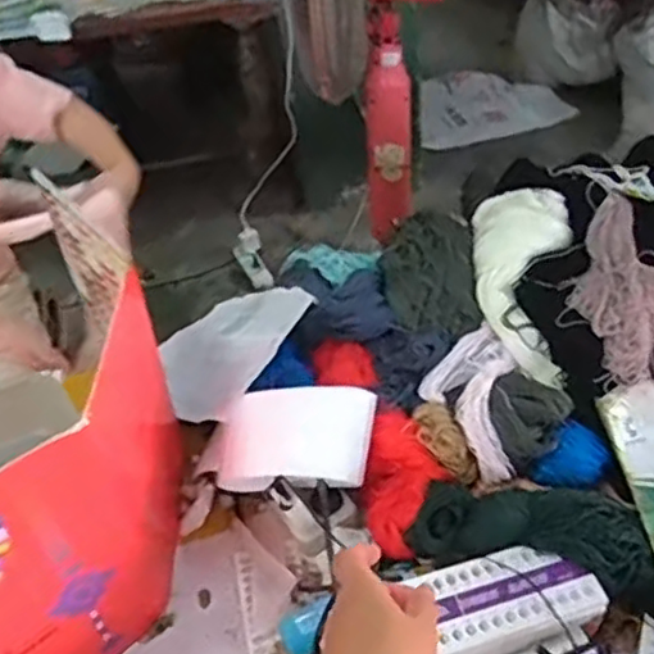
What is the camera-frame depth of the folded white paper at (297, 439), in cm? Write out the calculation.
Opposite edges: (202, 454), (370, 446)
True size parallel to the image plane ≈ 18.6 cm
Size in the image = √((370 - 202)² + (454 - 446)²) = 168 px
Focal length ≈ 800 px
Depth = focal length · true size / size in the image = 800 · 18.6 / 168 = 88.6 cm
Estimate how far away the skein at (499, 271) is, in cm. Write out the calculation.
Opposite edges: (532, 187), (532, 379)
True size parallel to the image plane ≈ 23.8 cm
Size in the image = 379 - 187 = 192 px
Depth = focal length · true size / size in the image = 800 · 23.8 / 192 = 99.2 cm
